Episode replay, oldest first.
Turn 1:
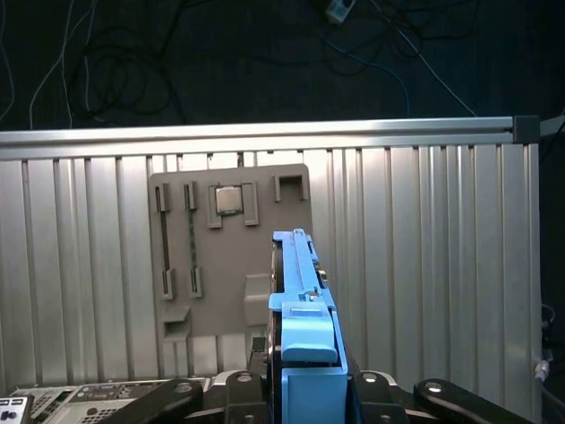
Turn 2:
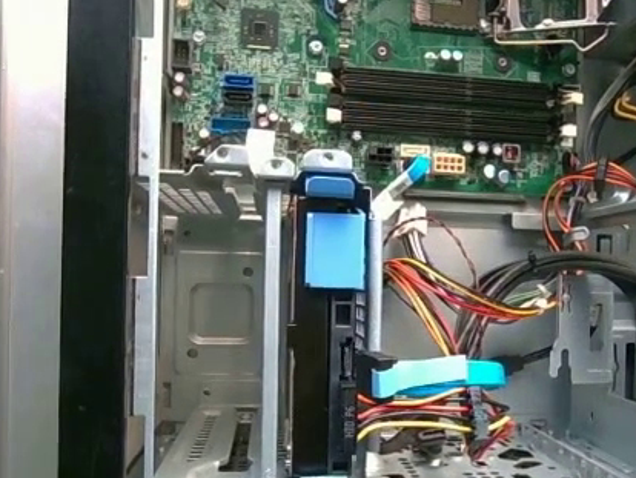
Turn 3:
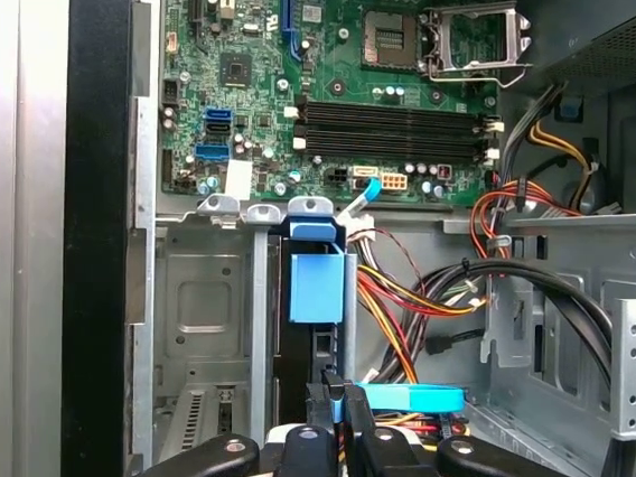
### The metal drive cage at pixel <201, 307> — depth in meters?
0.316 metres, roughly.

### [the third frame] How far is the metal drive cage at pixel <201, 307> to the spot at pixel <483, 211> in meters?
Just about 0.215 metres.

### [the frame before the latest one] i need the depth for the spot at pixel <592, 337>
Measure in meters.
0.326 metres from the camera.

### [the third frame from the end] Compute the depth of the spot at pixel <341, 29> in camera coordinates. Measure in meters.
Depth: 1.315 metres.

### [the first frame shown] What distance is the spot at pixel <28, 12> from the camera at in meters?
1.252 metres or so.

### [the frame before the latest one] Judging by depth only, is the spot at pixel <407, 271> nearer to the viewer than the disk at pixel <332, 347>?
no

